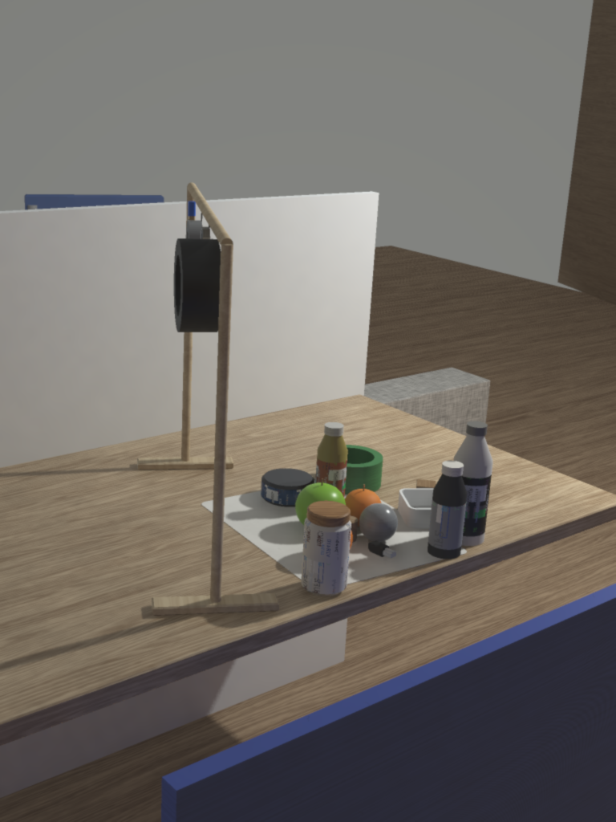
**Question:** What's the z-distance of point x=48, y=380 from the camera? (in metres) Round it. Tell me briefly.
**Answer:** Roughly 1.9 m from the viewpoint.

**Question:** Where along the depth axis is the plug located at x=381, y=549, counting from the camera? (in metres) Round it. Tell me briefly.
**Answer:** It's 1.6 m away.

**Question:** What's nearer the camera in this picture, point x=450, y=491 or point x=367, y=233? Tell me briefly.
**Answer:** Pretty sure it's point x=450, y=491.

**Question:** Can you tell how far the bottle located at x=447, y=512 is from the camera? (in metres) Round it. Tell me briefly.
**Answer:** Depth: 1.6 m.

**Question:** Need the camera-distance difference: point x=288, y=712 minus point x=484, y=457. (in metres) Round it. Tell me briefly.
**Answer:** Roughly 0.7 m.

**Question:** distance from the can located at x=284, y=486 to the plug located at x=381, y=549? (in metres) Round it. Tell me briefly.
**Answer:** Straight line: 0.2 m.

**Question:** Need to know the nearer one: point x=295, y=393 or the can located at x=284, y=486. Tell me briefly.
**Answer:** The closer one is the can located at x=284, y=486.

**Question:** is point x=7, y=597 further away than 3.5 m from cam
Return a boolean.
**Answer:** False

